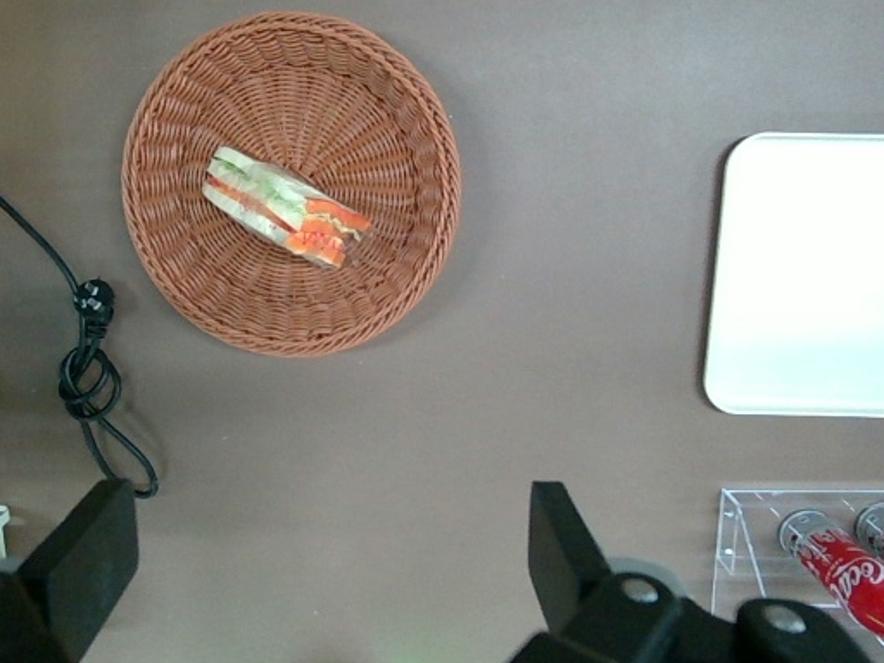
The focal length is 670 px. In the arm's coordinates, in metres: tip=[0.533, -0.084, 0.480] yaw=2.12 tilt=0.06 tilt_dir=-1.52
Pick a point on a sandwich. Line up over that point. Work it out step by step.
Sandwich: at (284, 206)
Spot straight below the gripper: (396, 264)
Error right in the picture ≈ -0.083 m
Error up in the picture ≈ 0.058 m
Picture right, in the arm's axes = (cos(yaw), sin(yaw)) = (cos(2.12), sin(2.12)) = (-0.522, 0.853)
Picture up, in the arm's axes = (-sin(yaw), cos(yaw)) = (-0.853, -0.522)
Move = error right × picture right + error up × picture up = -0.083 × (-0.522, 0.853) + 0.058 × (-0.853, -0.522) = (-0.006, -0.101) m
Goal = tip + move = (0.533, -0.084) + (-0.006, -0.101) = (0.527, -0.185) m
Length of the move = √((-0.006)² + (-0.101)²) = 0.101 m
Lined up already (within 0.02 m)? 0.101 ≥ 0.02, so no
